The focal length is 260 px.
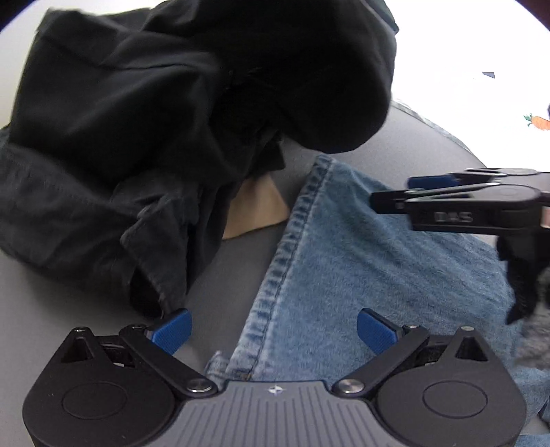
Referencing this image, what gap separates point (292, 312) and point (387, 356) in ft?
0.346

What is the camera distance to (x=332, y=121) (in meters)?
0.145

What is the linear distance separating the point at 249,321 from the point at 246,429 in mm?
125

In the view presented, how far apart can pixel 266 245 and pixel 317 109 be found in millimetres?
110

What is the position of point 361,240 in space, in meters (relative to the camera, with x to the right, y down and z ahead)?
(0.075, -0.008, 0.212)

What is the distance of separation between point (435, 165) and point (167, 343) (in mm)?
390

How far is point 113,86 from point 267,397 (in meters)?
0.151

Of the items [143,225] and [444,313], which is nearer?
[143,225]

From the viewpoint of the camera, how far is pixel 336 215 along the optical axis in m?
0.220

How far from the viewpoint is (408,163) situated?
29.6 centimetres

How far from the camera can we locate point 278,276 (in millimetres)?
185

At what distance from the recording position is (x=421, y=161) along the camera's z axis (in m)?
0.305

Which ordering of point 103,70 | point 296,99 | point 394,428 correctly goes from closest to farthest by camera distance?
point 394,428 < point 103,70 < point 296,99

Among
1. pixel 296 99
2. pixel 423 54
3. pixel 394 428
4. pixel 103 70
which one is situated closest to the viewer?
pixel 394 428

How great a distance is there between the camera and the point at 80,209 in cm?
10.1

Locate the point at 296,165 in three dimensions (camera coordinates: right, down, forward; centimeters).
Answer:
(2.2, -8.7, 25.4)

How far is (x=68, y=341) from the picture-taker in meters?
0.069

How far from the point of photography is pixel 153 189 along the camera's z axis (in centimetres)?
11.8

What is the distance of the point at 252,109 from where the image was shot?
136mm

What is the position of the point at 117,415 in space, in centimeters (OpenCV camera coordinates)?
(-3.7, 3.9, 4.3)

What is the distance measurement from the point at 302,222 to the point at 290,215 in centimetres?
1.5

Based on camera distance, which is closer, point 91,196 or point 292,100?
point 91,196

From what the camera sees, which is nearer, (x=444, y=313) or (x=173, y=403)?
(x=173, y=403)
